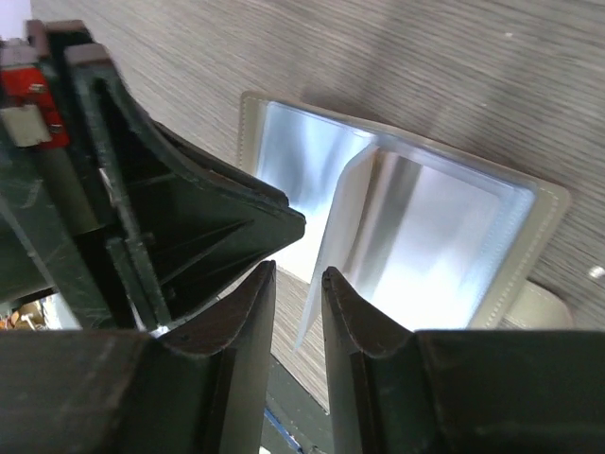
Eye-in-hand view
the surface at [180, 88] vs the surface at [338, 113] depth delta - 8.5 cm
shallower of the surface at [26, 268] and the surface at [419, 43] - the surface at [26, 268]
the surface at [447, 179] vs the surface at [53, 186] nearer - the surface at [53, 186]
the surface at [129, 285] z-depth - 12.6 cm
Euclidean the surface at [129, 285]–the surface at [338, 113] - 13.1 cm
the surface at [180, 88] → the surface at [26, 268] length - 20.9 cm
